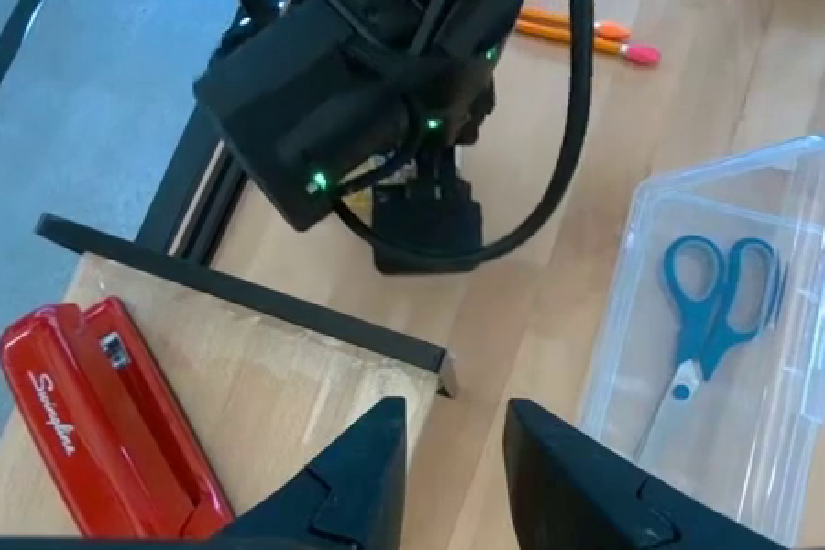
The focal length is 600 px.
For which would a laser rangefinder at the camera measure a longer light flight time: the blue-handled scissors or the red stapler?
the blue-handled scissors
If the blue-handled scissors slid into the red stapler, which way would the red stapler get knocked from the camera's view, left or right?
left
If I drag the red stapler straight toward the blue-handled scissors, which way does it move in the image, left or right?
right
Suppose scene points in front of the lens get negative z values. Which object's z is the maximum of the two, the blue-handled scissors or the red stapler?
the red stapler
